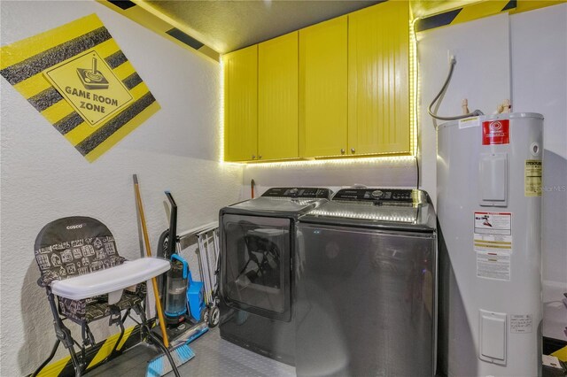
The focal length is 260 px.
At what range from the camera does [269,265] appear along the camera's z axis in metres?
1.92

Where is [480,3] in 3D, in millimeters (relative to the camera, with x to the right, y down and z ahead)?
(1585, -1492, 2051)

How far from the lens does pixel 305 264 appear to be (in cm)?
167

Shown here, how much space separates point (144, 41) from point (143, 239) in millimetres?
1747

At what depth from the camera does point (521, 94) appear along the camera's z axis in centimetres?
196

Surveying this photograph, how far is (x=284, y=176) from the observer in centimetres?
298

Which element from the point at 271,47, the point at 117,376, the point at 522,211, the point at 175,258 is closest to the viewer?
the point at 522,211

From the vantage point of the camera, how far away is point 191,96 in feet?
8.80

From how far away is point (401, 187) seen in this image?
237 cm

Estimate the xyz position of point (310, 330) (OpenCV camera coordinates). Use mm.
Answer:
(174, 913, 1639)

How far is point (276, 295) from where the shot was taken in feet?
6.11

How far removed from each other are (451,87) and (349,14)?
109 cm

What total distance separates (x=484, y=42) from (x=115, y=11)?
2962mm

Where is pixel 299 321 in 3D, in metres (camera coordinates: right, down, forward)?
(0.10, 0.88, 1.68)

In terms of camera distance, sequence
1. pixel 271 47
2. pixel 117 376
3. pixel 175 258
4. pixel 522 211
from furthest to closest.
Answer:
pixel 271 47 > pixel 175 258 > pixel 117 376 > pixel 522 211

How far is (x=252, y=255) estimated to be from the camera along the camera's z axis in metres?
2.01

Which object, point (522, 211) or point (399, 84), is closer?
point (522, 211)

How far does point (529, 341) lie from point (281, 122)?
2.42 metres

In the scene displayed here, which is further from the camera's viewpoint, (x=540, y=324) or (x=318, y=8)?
(x=318, y=8)

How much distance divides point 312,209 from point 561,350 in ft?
6.67

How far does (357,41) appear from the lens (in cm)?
224

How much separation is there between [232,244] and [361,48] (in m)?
2.02

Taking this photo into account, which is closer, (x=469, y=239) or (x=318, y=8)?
(x=469, y=239)
